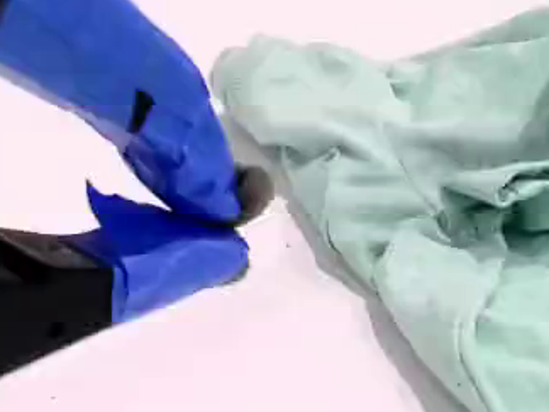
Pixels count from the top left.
Distance of the surface at [334, 375] from the lens in cm? Digits only.
=> 17.4
Does the surface at [390, 375] lie beyond 20 cm of the camera? Yes or no?
=> No
Can you tell if the surface at [177, 360] is more than 8.1 cm away from the camera? Yes or no?
=> Yes
How far is the surface at [90, 373] to the surface at [334, 375] in cm? Digits only.
=> 6.4
Please tell me the depth of the surface at [90, 373] as seen from the camera. Answer in cm. Digits only.
=> 19.0
